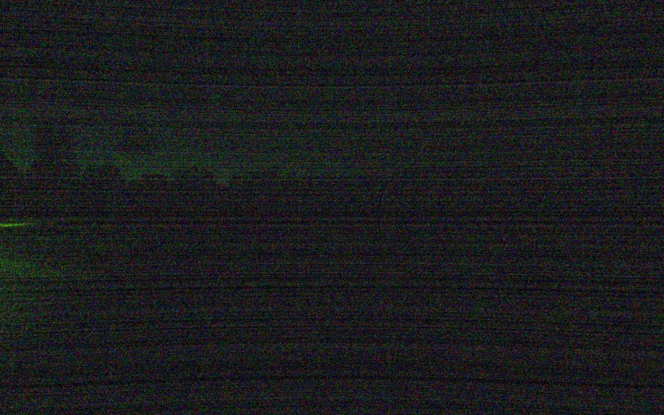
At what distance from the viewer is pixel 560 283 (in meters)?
8.70

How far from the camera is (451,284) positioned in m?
8.10

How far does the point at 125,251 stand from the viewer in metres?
17.3

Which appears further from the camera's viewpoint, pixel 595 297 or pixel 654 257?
pixel 654 257

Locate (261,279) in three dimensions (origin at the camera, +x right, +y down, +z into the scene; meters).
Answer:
(-1.63, 1.60, 8.67)

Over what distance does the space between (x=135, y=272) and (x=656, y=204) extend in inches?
1727

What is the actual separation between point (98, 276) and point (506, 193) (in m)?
55.7

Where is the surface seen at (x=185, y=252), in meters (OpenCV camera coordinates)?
(-6.57, 1.94, 16.80)

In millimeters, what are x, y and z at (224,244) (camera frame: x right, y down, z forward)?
(-6016, 1992, 20946)

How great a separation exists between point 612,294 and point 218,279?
8.31 m

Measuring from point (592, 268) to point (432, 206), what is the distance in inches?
1842

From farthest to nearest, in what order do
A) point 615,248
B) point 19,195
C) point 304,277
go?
1. point 19,195
2. point 615,248
3. point 304,277

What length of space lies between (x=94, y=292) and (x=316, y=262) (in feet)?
22.5

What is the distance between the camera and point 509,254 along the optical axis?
571 inches

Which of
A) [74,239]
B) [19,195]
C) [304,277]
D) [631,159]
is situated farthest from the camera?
[19,195]

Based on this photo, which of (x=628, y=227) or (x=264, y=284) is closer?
(x=264, y=284)

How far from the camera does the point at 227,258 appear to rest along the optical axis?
579 inches

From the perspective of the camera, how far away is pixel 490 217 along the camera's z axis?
4982 cm

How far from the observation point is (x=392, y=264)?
490 inches

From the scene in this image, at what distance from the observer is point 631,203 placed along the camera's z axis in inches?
1517

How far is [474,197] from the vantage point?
55.2m

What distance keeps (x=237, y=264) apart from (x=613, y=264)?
461 inches

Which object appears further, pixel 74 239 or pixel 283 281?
pixel 74 239
